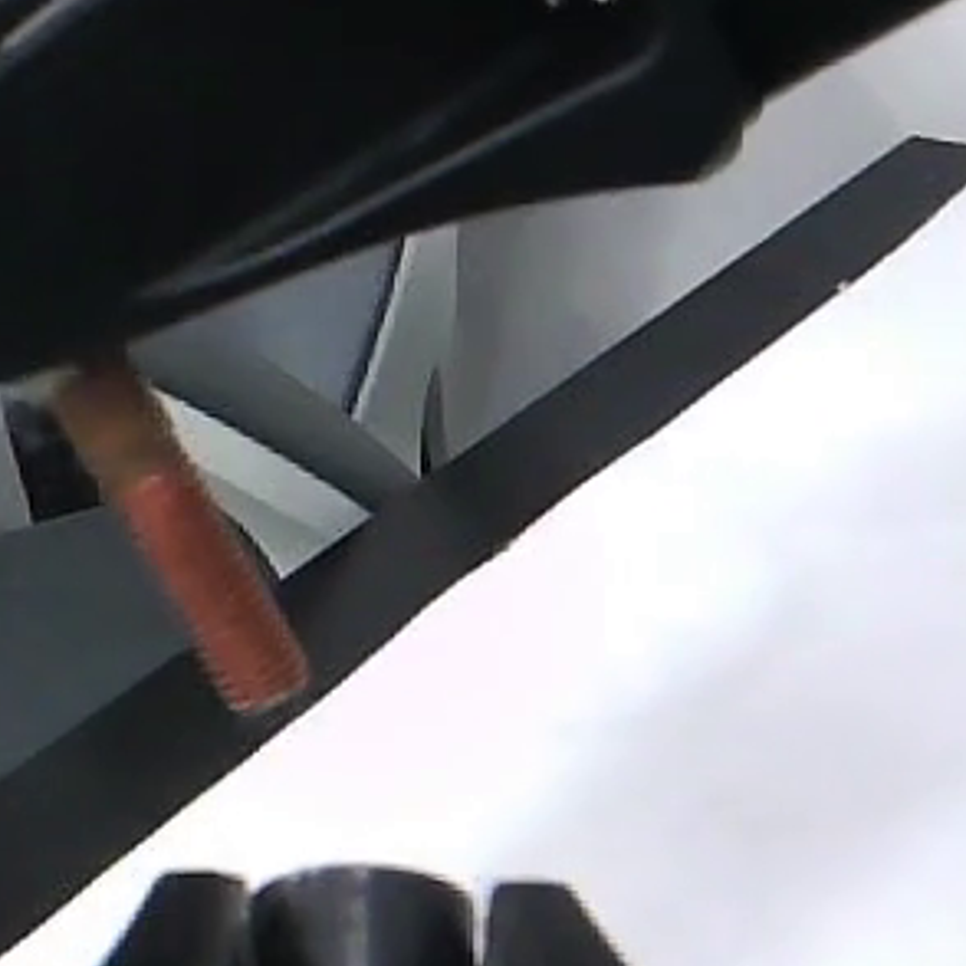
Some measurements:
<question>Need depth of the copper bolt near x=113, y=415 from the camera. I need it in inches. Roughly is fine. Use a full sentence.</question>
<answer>The camera is separated from the copper bolt near x=113, y=415 by 6 inches.</answer>
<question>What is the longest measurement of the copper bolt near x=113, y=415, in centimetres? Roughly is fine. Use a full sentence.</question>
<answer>Physically, the copper bolt near x=113, y=415 is about 4 centimetres in length.</answer>
